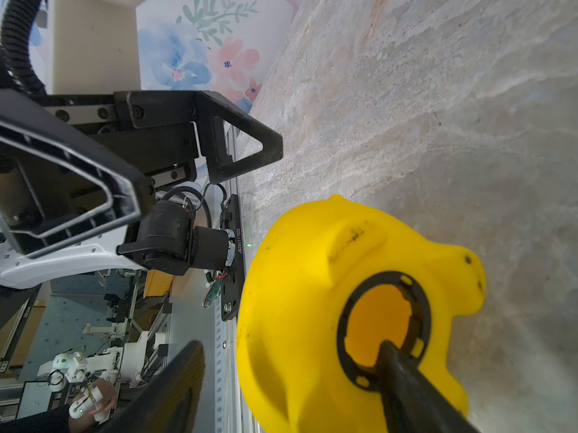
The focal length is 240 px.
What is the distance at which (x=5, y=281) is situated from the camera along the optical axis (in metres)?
0.33

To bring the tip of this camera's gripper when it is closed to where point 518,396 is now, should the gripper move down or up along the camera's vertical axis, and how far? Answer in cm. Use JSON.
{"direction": "down", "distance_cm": 2.1}

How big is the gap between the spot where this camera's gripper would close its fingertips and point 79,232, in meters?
0.10

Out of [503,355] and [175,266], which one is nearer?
[503,355]

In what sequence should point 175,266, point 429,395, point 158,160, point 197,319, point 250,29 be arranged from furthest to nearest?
point 197,319 > point 250,29 > point 175,266 > point 158,160 > point 429,395

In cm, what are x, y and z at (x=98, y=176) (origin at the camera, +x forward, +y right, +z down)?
(8.5, -6.5, -1.3)

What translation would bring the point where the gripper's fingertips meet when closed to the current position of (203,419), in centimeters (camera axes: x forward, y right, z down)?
(28.8, -13.6, 24.8)

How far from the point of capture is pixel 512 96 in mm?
123

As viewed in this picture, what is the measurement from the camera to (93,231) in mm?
96

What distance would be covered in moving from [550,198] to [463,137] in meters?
0.05

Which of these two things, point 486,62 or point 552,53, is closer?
point 552,53

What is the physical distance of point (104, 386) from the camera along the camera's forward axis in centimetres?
84.1

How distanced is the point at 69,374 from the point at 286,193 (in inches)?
47.25

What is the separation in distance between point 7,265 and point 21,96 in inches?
13.99

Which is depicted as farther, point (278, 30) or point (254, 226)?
point (278, 30)

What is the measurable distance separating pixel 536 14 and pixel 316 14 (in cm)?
26.4

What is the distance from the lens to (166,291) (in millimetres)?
812

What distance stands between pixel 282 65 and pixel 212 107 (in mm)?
266

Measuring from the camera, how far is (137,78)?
0.518 ft

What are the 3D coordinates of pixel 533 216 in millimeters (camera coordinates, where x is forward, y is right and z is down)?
(108, 111, 0)

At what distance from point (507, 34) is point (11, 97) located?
0.760ft

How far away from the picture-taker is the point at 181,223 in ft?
1.13

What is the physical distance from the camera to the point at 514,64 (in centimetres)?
12.5

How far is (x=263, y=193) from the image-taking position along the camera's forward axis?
357 mm

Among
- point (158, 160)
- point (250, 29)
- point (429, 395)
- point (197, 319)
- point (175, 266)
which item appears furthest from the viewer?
point (197, 319)

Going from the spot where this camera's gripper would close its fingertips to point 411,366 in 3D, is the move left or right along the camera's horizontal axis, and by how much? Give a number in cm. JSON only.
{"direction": "right", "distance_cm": 3.7}

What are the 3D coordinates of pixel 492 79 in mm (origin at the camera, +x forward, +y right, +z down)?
(132, 112, -70)
